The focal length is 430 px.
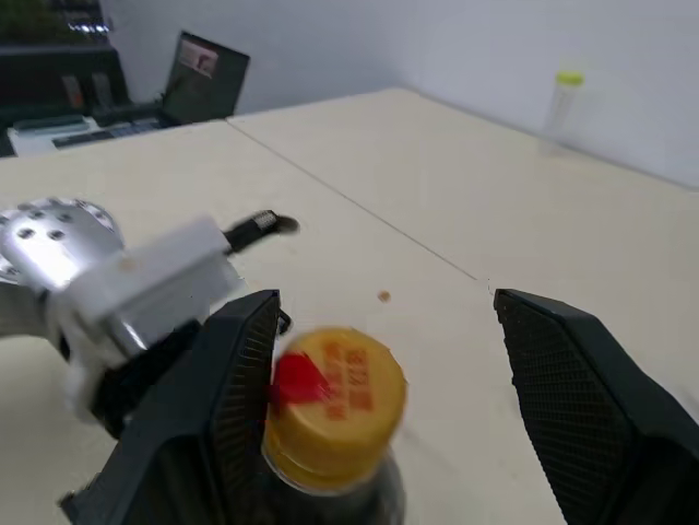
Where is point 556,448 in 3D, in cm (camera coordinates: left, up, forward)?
(-3.7, -3.2, 7.4)

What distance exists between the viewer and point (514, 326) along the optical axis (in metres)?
0.09

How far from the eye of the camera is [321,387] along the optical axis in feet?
0.30

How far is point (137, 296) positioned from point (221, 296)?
0.097 feet

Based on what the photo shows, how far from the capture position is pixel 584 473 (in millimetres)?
67

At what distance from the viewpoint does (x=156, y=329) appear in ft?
0.44

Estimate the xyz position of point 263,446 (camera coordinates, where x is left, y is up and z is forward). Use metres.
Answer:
(0.017, -0.038, 0.089)

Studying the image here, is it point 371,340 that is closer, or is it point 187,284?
point 371,340

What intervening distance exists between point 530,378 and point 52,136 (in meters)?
1.15

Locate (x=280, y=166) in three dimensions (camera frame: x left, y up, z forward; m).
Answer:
(0.084, 0.124, 0.558)

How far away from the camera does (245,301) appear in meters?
0.09

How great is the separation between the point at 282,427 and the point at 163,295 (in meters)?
0.07

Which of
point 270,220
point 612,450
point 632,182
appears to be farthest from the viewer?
point 632,182

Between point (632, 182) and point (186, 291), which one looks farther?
point (632, 182)

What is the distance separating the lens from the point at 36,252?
7.53 inches

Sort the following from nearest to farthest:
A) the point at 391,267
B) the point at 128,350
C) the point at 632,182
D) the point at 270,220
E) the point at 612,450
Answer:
the point at 612,450 → the point at 128,350 → the point at 270,220 → the point at 391,267 → the point at 632,182

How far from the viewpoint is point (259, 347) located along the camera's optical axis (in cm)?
8.2

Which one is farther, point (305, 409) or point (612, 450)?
point (305, 409)

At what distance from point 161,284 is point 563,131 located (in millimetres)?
633

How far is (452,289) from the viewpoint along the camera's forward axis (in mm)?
375

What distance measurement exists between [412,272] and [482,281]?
2.48 inches

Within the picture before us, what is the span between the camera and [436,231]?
449 mm

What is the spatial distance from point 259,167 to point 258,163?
16mm
